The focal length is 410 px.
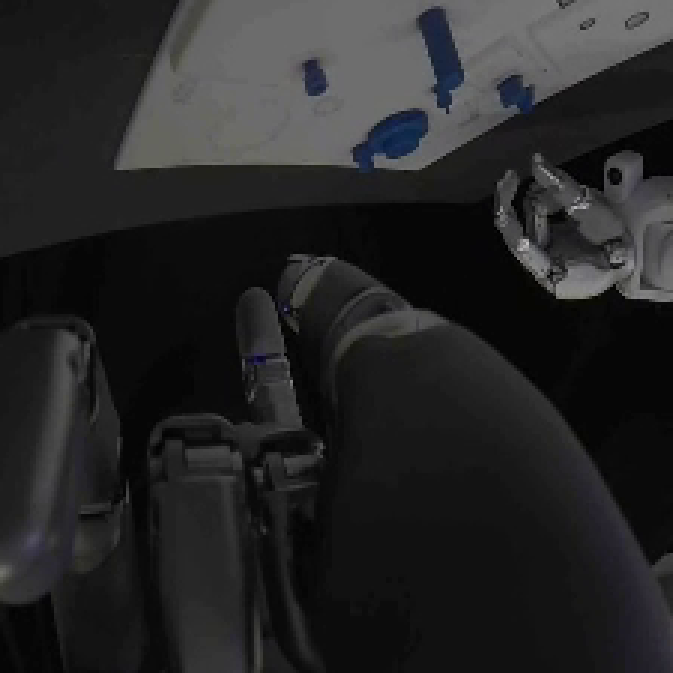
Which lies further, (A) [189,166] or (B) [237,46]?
(A) [189,166]

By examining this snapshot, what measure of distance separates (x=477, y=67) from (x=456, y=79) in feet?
0.375

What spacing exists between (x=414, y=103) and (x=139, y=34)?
224mm

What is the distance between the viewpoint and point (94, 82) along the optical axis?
0.597ft

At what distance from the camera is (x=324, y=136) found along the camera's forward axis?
0.336 metres

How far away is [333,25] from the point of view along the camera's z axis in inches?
7.43

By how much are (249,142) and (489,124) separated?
0.275 m

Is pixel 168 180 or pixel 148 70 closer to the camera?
pixel 148 70

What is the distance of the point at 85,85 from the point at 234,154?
141 mm

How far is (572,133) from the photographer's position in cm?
51.4

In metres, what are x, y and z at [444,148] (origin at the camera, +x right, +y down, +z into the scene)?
(0.126, -0.182, 0.451)

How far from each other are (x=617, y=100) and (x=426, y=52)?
0.371 m

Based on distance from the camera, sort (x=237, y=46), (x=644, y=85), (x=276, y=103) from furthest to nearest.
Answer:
(x=644, y=85) > (x=276, y=103) > (x=237, y=46)

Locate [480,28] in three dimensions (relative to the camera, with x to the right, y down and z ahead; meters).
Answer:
(0.095, -0.173, 0.238)

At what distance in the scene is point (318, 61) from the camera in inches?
8.43

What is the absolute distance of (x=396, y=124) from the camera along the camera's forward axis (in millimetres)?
341

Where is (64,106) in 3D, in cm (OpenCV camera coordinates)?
(-15.3, -10.6, 18.6)

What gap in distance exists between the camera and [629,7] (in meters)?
0.217

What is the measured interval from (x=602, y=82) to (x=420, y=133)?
0.235 metres

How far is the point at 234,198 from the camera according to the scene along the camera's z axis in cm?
40.1

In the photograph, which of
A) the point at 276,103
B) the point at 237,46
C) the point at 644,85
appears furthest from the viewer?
the point at 644,85

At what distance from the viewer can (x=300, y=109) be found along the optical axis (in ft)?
0.932

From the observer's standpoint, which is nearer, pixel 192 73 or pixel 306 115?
pixel 192 73
